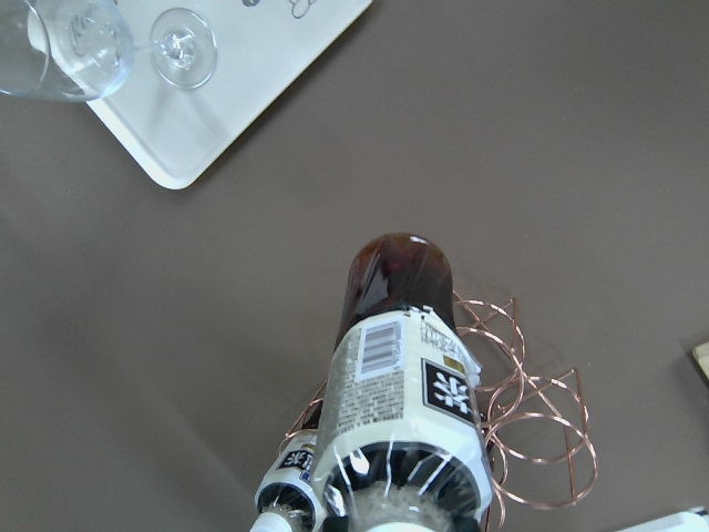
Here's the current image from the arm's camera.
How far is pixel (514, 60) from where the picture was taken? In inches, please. About 16.3 inches.
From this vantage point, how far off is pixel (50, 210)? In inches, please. Depth: 23.0 inches.
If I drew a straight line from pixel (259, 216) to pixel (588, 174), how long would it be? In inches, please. About 12.2 inches.
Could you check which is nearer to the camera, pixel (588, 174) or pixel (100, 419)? Pixel (588, 174) is nearer.
